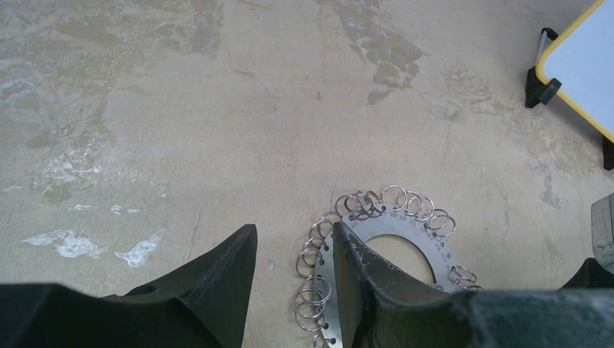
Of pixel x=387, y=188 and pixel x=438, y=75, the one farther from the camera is pixel x=438, y=75.
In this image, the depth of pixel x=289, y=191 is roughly 24.9 cm.
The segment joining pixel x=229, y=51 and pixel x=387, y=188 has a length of 18.4 cm.
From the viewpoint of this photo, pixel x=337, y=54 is 31.3 cm away.
